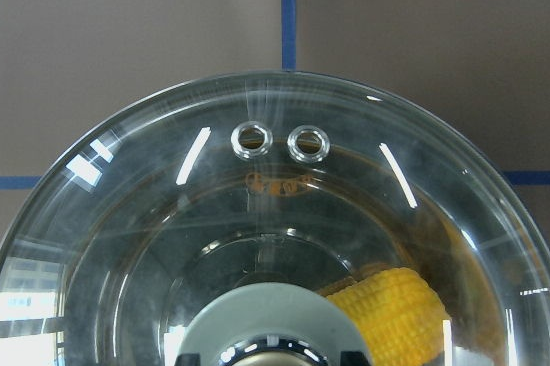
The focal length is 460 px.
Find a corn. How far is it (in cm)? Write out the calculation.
Pixel: (397, 314)
Edge pixels: (369, 277), (425, 362)
Apparent size = √((425 - 369)² + (362 - 277)²) = 102 px
Real size ≈ 4.8 cm
Depth = focal length × real size / apparent size = 460 × 4.8 / 102 = 21.6 cm
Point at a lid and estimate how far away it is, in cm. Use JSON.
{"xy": [122, 256], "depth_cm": 24.4}
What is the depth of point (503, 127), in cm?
32.5
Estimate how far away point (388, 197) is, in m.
0.236
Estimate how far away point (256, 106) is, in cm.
22.3
